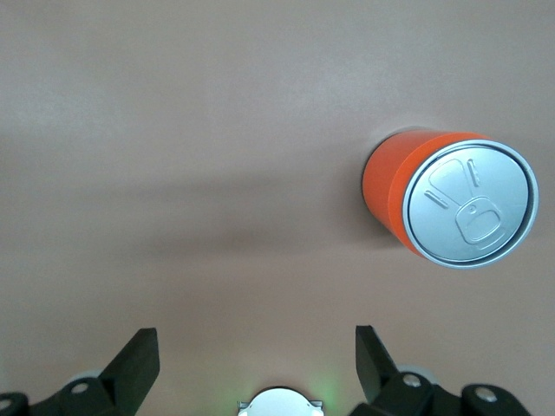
If the gripper were to line up with the can at pixel [434, 199], would it shift left or right?
Answer:
right
How far back from the lens is the can at pixel [434, 199]? I need it in centimetres.
Answer:
40.8
